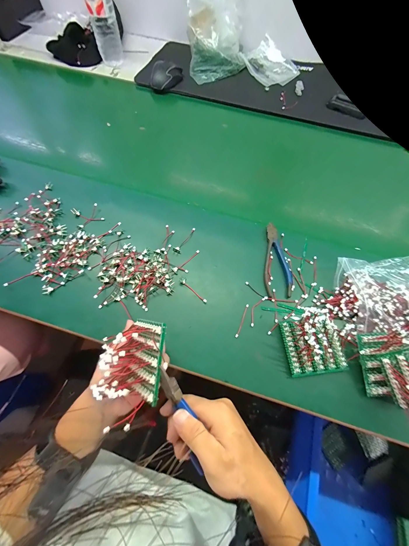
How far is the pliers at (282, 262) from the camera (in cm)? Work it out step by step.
Edges: (270, 222), (272, 299)
Actual size across the view ≈ 13.8 cm
Size in the image = √((272 − 270)² + (299 − 222)²) = 77 px
Focal length ≈ 220 px
Depth = focal length × actual size / size in the image = 220 × 13.8 / 77 = 39.4 cm
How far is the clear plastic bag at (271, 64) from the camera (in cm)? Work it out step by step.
Edges: (254, 49), (286, 84)
Actual size across the view ≈ 14.7 cm
Size in the image = √((286 − 254)² + (84 − 49)²) = 47 px
Depth = focal length × actual size / size in the image = 220 × 14.7 / 47 = 68.8 cm
